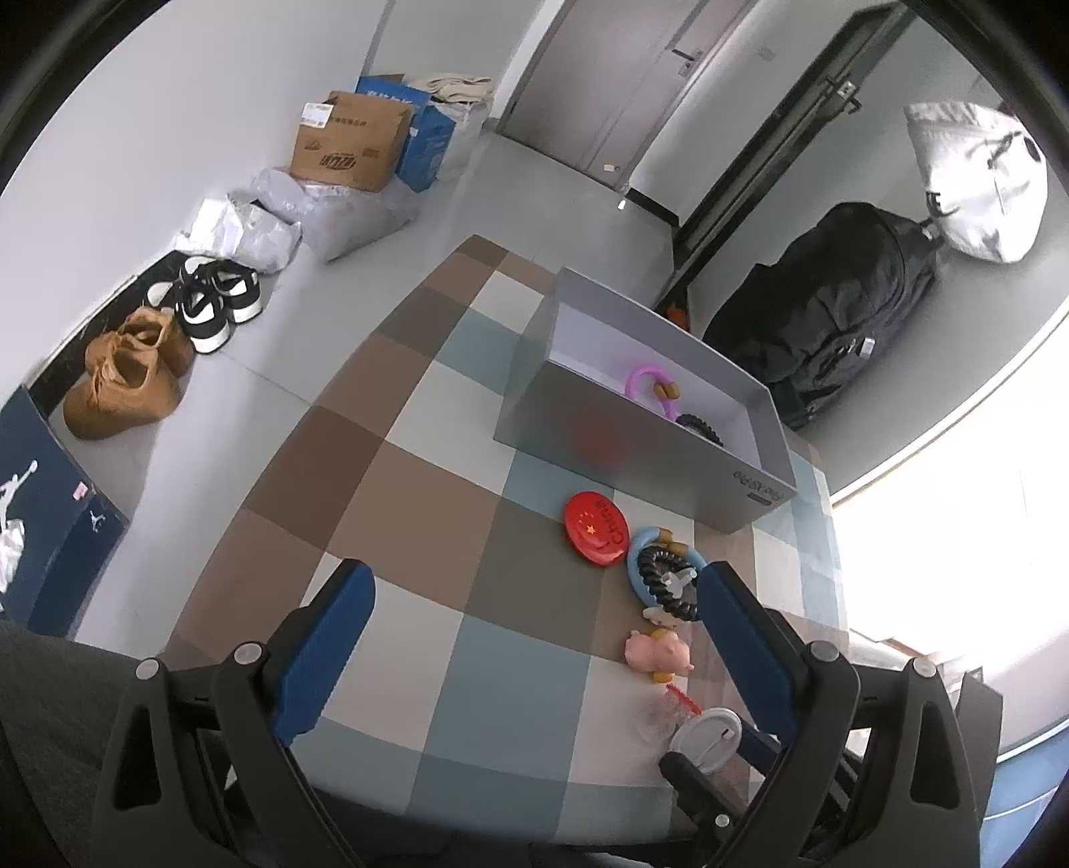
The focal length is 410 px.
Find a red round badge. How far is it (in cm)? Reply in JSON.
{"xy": [595, 525], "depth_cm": 20.8}
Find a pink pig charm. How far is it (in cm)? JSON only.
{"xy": [659, 652], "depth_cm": 17.0}
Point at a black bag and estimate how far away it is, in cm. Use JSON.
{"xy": [807, 320], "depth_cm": 44.3}
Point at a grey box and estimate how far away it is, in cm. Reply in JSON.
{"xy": [566, 411], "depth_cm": 19.1}
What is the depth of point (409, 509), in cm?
17.4
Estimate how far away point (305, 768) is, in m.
0.10
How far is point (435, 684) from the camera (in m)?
0.14
